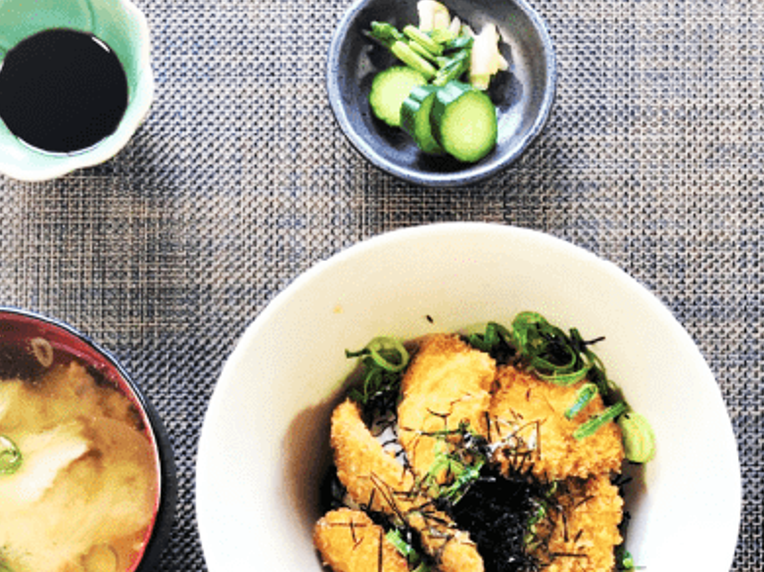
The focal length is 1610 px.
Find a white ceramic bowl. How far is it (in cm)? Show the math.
Position in the image: (294, 467)
Endpoints: (204, 435), (733, 545)
Size in pixels = √((733 - 204)² + (545 - 435)²) = 540 px
Physical size ≈ 16.6 cm
Distance = focal length · physical size / size in pixels = 1610 · 16.6 / 540 = 49.5 cm
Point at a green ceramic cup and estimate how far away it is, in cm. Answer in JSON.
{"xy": [2, 28], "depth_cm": 57.2}
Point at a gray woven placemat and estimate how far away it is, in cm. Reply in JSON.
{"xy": [657, 163], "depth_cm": 59.1}
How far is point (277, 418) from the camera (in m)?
0.51
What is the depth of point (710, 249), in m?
0.59
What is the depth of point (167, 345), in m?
0.58
